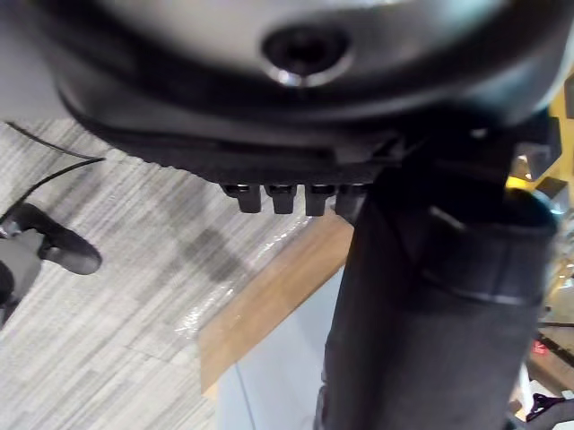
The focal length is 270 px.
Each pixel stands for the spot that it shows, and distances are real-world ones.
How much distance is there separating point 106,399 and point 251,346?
558mm

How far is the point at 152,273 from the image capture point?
663mm

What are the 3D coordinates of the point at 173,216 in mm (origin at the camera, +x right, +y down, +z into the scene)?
(-289, -32, 615)

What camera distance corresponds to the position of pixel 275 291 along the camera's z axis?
659 millimetres

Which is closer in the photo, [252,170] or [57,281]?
[252,170]

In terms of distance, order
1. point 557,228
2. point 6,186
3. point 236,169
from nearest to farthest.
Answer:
point 557,228 → point 236,169 → point 6,186

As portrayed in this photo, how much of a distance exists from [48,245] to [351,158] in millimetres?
680

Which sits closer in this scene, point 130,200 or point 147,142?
point 147,142

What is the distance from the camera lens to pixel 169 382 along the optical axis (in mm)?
867

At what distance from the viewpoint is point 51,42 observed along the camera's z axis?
40 millimetres

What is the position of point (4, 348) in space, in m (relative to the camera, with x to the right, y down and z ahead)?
(-0.703, 0.280, 0.620)

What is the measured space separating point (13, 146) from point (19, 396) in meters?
0.677

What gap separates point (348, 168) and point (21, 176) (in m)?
0.676

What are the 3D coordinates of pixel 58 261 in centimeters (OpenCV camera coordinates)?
(-48.6, 6.2, 54.0)

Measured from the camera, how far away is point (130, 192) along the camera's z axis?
56.2 cm

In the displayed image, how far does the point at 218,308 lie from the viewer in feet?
2.566

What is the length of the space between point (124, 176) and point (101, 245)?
0.173 metres

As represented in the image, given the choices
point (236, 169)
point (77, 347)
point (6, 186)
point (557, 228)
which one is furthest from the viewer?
point (77, 347)

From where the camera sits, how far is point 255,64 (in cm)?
4.5

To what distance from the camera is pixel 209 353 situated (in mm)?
687

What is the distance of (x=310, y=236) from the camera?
0.682 meters

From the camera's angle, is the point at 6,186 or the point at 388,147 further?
the point at 6,186

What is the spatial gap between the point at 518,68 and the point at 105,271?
2.506ft
